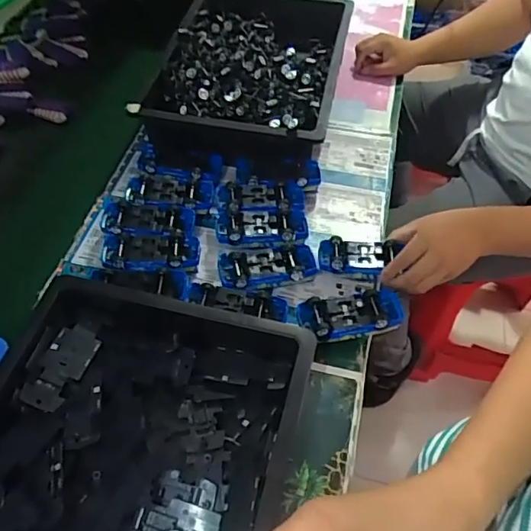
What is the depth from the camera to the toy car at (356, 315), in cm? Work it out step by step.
Opposite edges: (298, 323), (402, 307)
Actual size parallel to the image plane ≈ 13.3 cm
Size in pixels = sqrt((402 - 298)^2 + (323 - 307)^2) = 105 px
Focal length ≈ 510 px
Distance from the camera = focal length * actual size / size in pixels = 510 * 13.3 / 105 = 64.6 cm
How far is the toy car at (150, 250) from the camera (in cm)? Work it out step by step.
Opposite edges: (101, 251), (200, 254)
Actual size parallel to the image plane ≈ 13.6 cm
Size in pixels = sqrt((200 - 101)^2 + (254 - 251)^2) = 99 px
Distance from the camera = focal length * actual size / size in pixels = 510 * 13.6 / 99 = 70.1 cm
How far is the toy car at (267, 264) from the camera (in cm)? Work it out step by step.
Opposite edges: (218, 272), (316, 264)
Actual size parallel to the image plane ≈ 13.5 cm
Size in pixels = sqrt((316 - 218)^2 + (272 - 264)^2) = 98 px
Distance from the camera = focal length * actual size / size in pixels = 510 * 13.5 / 98 = 70.3 cm
